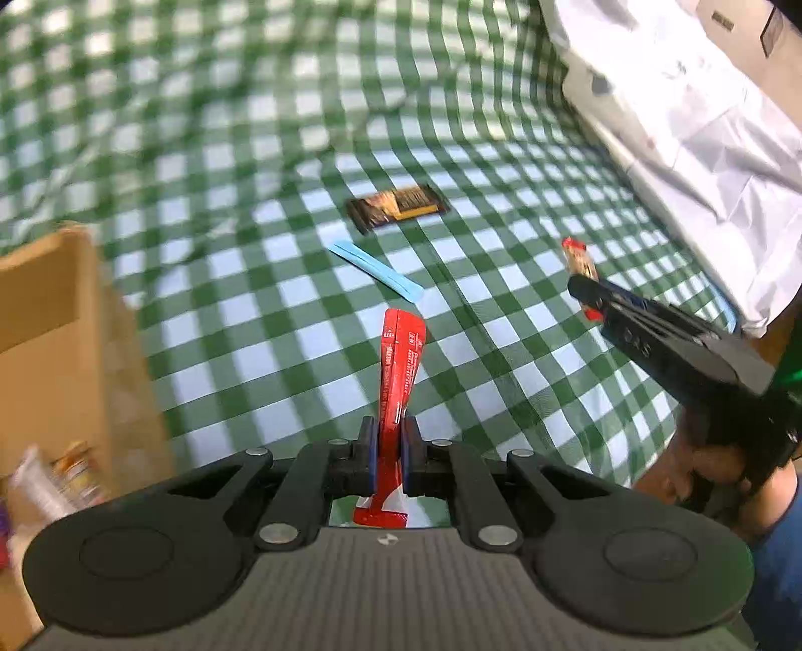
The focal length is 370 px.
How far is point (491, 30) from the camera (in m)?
0.477
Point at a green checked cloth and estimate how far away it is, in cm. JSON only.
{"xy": [251, 326], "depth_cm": 33.1}
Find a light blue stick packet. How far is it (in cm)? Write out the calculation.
Pixel: (374, 271)
Endpoints: (334, 242), (420, 297)
Apparent size = √((420 − 334)² + (297 − 242)²) = 102 px
Physical size ≈ 11.1 cm
Depth = focal length × physical size ÷ apparent size = 370 × 11.1 ÷ 102 = 40.3 cm
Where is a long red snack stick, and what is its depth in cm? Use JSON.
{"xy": [399, 366], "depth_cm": 16.0}
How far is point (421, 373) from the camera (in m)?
0.333
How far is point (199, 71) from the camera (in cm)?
30.5
